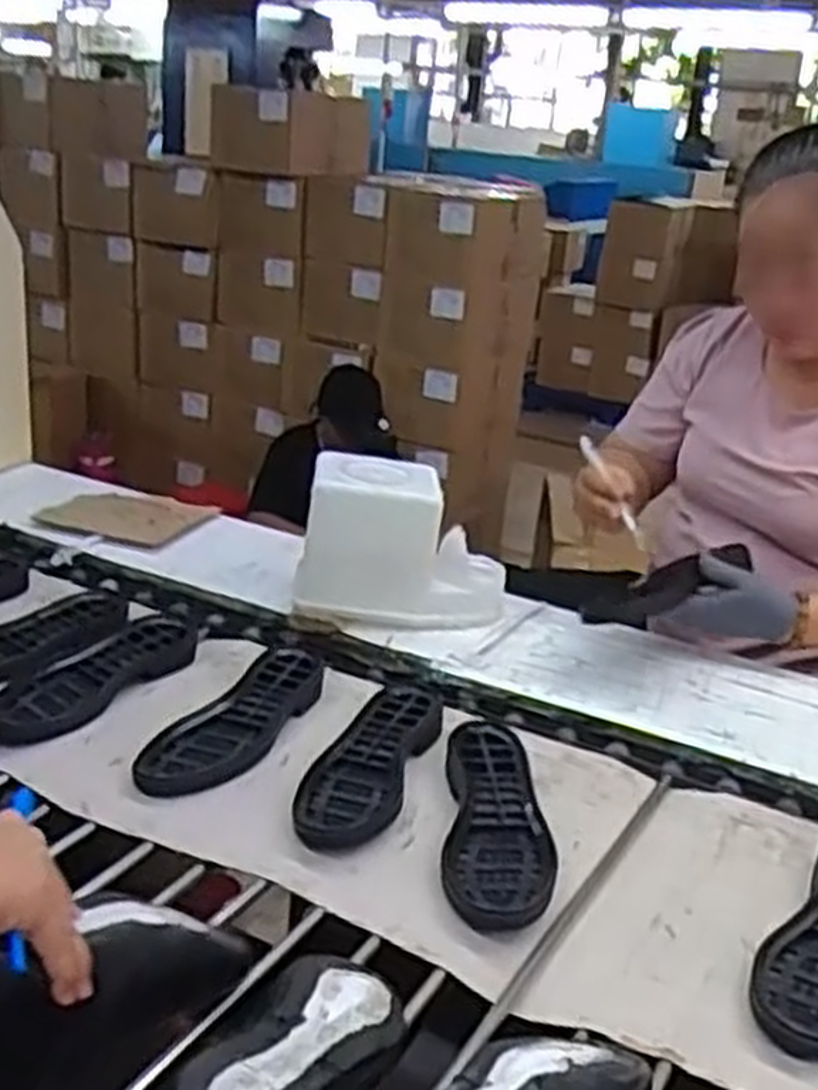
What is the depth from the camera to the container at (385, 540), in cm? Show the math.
Opposite edges: (294, 573), (505, 573)
True size parallel to the image plane ≈ 25.7 cm
Size in pixels = 505 − 294 = 211 px
Focal length ≈ 1110 px
Distance = focal length × true size ÷ size in pixels = 1110 × 25.7 ÷ 211 = 135.2 cm
